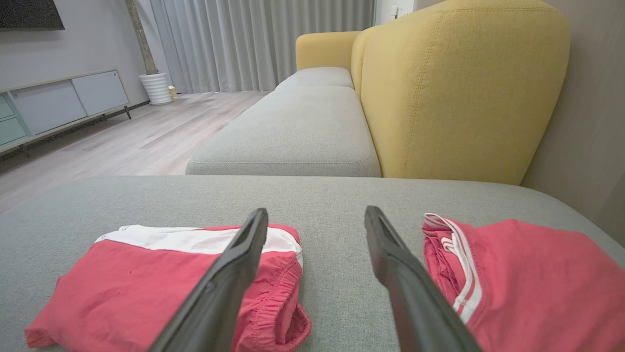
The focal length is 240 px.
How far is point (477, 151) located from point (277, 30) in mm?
3590

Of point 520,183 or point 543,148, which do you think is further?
point 520,183

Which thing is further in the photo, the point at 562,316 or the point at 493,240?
the point at 493,240

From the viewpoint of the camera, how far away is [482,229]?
287 mm

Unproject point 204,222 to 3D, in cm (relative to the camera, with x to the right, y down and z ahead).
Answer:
(-15.8, 4.0, 35.2)

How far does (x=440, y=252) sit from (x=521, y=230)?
106mm

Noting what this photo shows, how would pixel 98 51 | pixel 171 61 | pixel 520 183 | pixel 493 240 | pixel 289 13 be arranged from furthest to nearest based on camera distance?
pixel 171 61 > pixel 289 13 > pixel 98 51 > pixel 520 183 > pixel 493 240

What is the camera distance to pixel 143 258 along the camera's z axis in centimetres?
27.8

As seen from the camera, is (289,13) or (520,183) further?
(289,13)

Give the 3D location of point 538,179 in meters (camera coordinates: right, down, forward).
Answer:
(0.502, -0.035, 0.519)

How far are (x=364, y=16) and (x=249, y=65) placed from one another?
1.709 m

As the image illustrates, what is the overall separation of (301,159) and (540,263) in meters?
0.508

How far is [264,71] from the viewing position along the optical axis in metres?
3.519

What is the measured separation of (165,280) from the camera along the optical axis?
252 millimetres

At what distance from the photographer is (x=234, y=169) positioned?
654 millimetres

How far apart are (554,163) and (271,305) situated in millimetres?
629

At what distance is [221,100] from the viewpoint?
10.206 ft

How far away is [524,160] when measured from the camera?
51.9 cm

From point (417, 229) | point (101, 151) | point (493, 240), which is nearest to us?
point (493, 240)

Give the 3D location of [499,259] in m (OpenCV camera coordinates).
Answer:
(0.188, 0.065, 0.237)

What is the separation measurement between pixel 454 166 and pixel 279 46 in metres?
3.558

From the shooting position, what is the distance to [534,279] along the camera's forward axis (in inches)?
8.60

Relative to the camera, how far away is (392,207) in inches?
14.60
